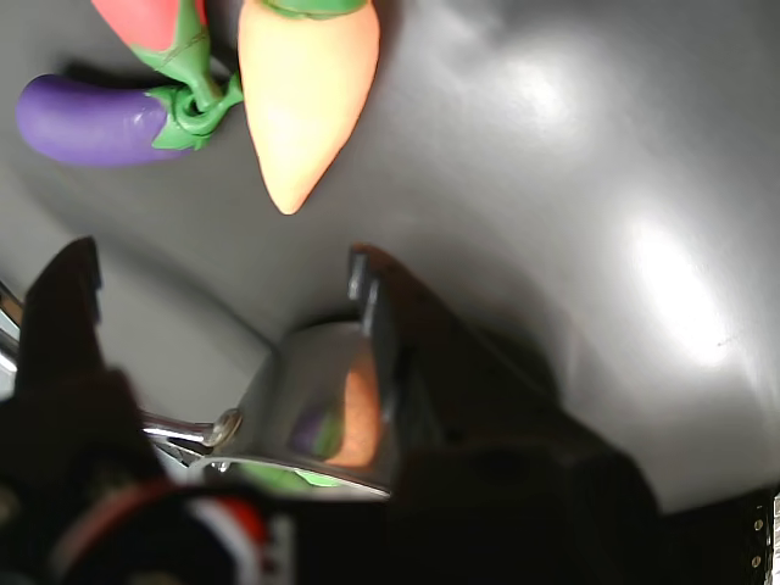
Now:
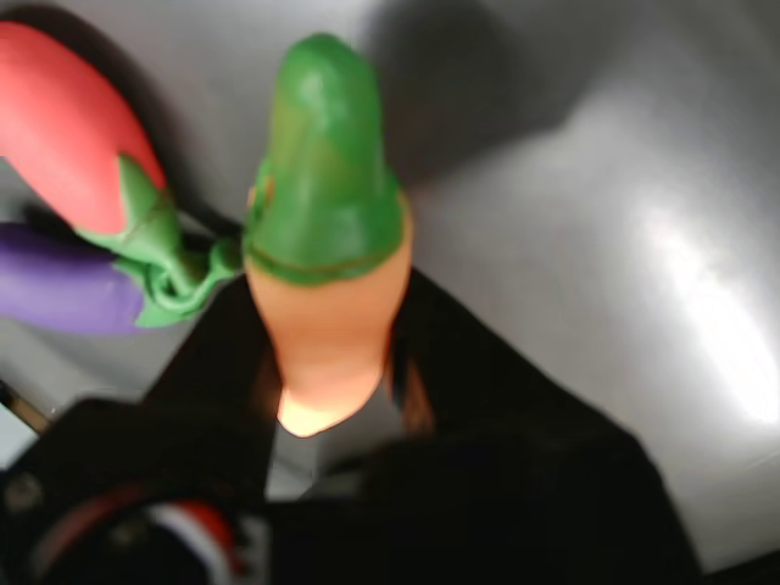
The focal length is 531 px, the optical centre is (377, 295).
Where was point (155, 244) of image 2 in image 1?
[188, 66]
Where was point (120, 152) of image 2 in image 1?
out of view
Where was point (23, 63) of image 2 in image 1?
out of view
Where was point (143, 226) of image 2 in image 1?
[183, 49]
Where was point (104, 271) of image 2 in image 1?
[136, 100]
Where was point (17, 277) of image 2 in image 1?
[53, 113]
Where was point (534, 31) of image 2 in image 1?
out of view
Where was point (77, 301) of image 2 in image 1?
[105, 128]
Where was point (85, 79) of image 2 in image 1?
out of view
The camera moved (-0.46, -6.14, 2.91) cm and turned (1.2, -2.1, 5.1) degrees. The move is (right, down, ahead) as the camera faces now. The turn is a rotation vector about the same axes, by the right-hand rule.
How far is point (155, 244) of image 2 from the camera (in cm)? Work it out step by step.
Same point in image 1: (188, 66)
Lens distortion: too large to triangulate
Depth by eye: about 14.7 cm
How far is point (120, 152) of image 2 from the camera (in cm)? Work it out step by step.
Same point in image 1: out of view, so can't triangulate
Depth by eye: about 12.8 cm
